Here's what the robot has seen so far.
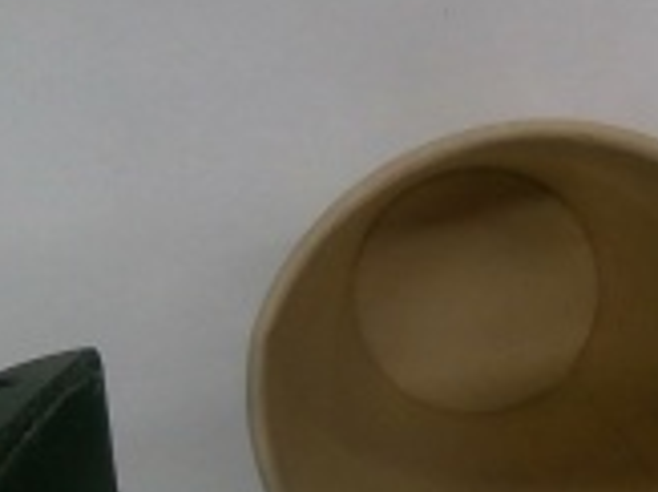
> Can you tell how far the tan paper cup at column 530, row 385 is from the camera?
It's roughly 7.3 inches from the lens.
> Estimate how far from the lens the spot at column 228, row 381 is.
The depth is 7.6 inches.
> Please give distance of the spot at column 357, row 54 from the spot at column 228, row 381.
Roughly 2.9 inches in a straight line.
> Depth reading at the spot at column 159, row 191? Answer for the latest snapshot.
Depth: 7.4 inches.
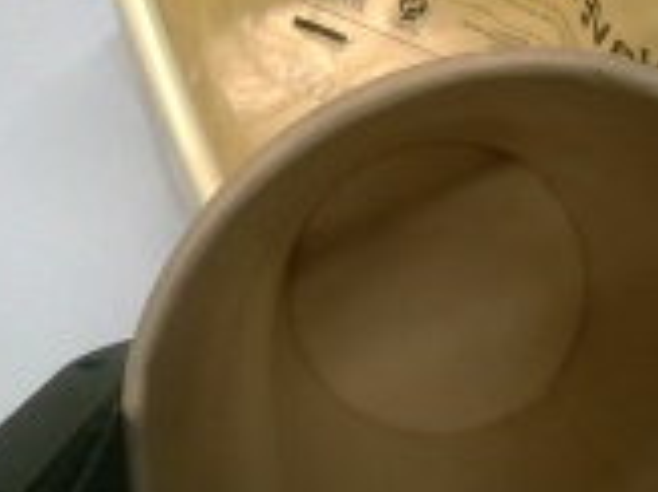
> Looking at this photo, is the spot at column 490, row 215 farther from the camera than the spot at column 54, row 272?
no
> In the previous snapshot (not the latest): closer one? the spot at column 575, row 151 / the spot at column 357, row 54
Pretty sure it's the spot at column 575, row 151.
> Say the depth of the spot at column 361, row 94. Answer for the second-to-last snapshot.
I'd estimate 7.2 inches.
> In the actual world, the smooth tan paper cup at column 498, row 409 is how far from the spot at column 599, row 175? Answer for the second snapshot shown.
Close to 2.0 inches.
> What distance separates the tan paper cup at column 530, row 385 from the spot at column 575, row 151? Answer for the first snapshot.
The distance is about 3.1 inches.
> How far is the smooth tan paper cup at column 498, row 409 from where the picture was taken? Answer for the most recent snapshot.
5.5 inches from the camera.
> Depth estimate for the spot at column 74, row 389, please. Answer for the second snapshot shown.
Somewhere near 3.2 inches.
